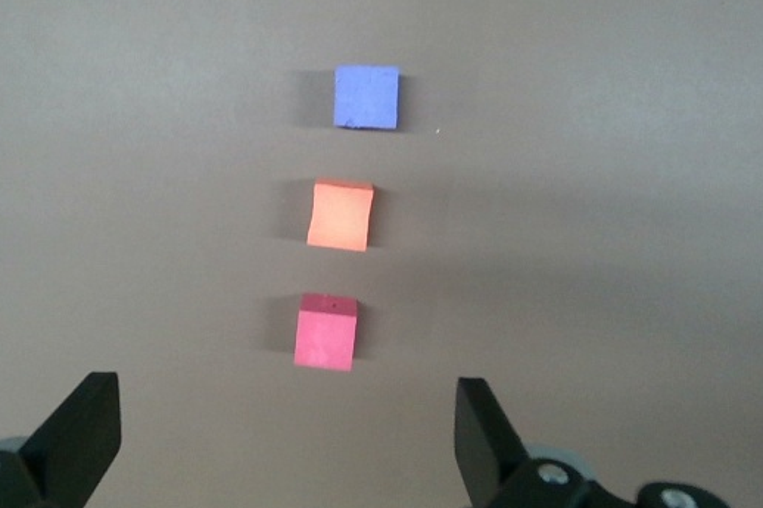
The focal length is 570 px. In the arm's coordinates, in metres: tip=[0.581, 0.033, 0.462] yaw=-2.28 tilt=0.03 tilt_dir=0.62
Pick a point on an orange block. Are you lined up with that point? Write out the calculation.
Orange block: pixel (340, 202)
Going straight down, the gripper lands at: (327, 223)
Gap right in the picture ≈ 0.014 m
Gap up in the picture ≈ 0.021 m
Picture right, in the arm's axes = (cos(yaw), sin(yaw)) = (cos(-2.28), sin(-2.28)) = (-0.651, -0.759)
Picture up, in the arm's axes = (-sin(yaw), cos(yaw)) = (0.759, -0.651)
Move = gap right × picture right + gap up × picture up = 0.014 × (-0.651, -0.759) + 0.021 × (0.759, -0.651) = (0.007, -0.024) m
Target = tip + move = (0.581, 0.033) + (0.007, -0.024) = (0.588, 0.009) m
Length of the move = √(0.007² + (-0.024)²) = 0.025 m
Lined up (within 0.02 m)? 0.025 ≥ 0.02, so no
